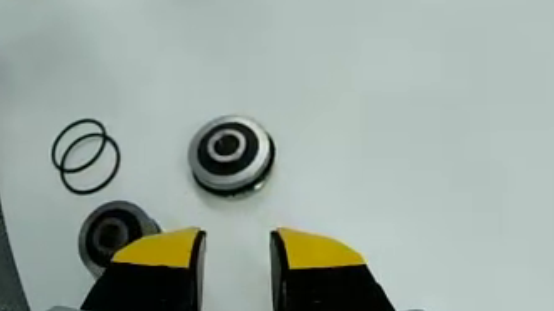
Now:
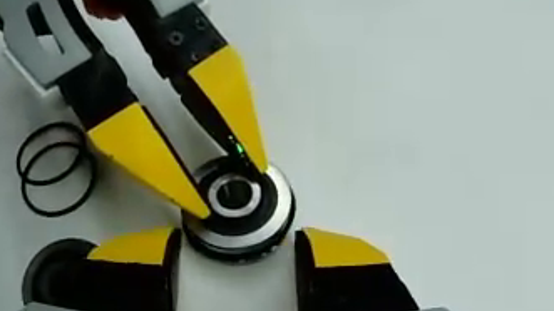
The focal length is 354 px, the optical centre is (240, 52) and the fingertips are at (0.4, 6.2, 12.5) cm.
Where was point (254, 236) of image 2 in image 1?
[243, 173]
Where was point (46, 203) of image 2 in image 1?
[82, 183]
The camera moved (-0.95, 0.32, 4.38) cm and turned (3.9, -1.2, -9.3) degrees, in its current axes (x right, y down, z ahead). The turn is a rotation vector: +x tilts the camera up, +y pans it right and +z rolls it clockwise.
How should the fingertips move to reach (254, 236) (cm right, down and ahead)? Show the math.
In image 1: (243, 173)
Lens distortion: too large to triangulate
Depth ~ 11.0 cm
Right of the camera ~ 0.5 cm
Down from the camera ~ 6.4 cm
Offset = (right, down, depth) - fingertips = (0.5, 6.4, 11.0) - (0.4, 6.2, 12.5) = (0.1, 0.2, -1.5) cm
Would closing now pinch that exact spot? yes
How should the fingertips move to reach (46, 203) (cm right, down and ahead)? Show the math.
In image 1: (82, 183)
Lens distortion: too large to triangulate
Depth ~ 14.2 cm
Right of the camera ~ -9.4 cm
Down from the camera ~ 7.3 cm
Offset = (right, down, depth) - fingertips = (-9.4, 7.3, 14.2) - (0.4, 6.2, 12.5) = (-9.8, 1.1, 1.7) cm
Would closing now pinch that exact spot? no
